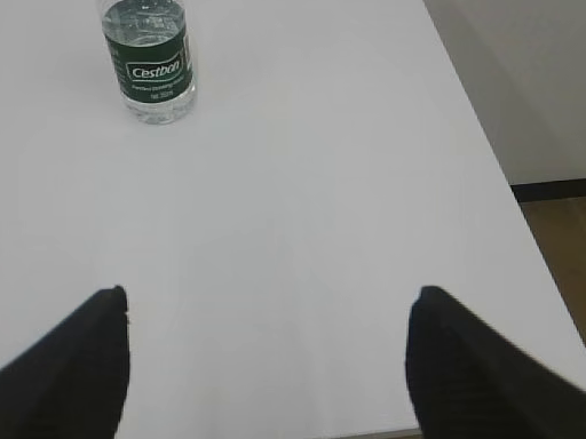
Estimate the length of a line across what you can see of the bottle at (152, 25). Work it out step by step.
True span ≈ 5.5 cm
Opposite edges: (105, 35), (185, 19)
Span in the image = √((185 - 105)² + (35 - 19)²) = 82 px
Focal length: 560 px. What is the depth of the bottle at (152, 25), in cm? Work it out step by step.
Distance = focal length · true span / span in the image = 560 · 5.5 / 82 = 37.6 cm
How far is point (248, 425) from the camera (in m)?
0.305
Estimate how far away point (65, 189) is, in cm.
40.2
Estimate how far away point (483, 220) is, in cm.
38.7
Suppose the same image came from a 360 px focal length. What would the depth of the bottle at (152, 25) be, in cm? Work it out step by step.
Distance = focal length · true span / span in the image = 360 · 5.5 / 82 = 24.1 cm
